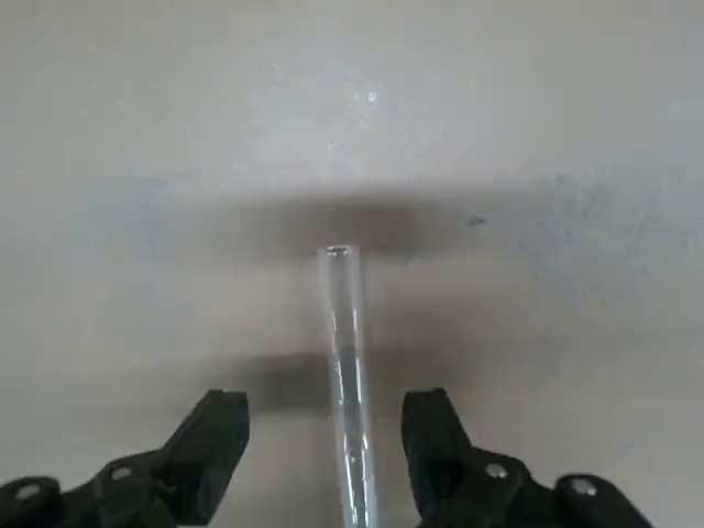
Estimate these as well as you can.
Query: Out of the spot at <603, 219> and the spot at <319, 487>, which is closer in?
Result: The spot at <603, 219>
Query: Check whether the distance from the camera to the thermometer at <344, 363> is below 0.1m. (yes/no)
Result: No
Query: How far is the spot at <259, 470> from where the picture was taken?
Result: 0.215m
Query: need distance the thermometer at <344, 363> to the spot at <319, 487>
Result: 0.070m
